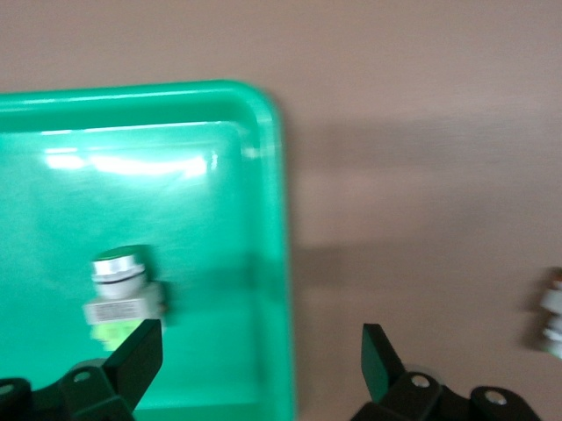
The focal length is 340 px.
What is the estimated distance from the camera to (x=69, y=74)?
0.711 ft

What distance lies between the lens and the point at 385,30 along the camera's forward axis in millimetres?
215

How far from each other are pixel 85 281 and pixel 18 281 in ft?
0.154

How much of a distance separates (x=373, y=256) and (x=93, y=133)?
0.208 m

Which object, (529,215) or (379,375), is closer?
(379,375)

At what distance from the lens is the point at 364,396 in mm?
264

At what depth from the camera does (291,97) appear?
221mm

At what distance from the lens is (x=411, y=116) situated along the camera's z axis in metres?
0.225

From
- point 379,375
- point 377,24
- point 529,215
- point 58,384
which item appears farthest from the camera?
point 529,215

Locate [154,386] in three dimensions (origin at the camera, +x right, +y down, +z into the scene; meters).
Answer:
(-0.100, 0.132, 0.259)

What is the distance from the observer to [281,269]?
0.708ft

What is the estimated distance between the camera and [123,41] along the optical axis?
0.701 ft

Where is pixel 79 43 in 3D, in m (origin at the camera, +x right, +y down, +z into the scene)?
(-0.129, -0.108, 0.213)

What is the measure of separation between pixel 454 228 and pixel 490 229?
2.6 centimetres

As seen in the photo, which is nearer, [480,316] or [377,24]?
[377,24]

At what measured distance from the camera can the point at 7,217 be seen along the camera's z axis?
23.1 cm

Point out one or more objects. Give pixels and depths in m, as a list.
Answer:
- green tray [279,263]: 0.214 m

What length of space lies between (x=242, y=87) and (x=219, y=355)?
0.625ft
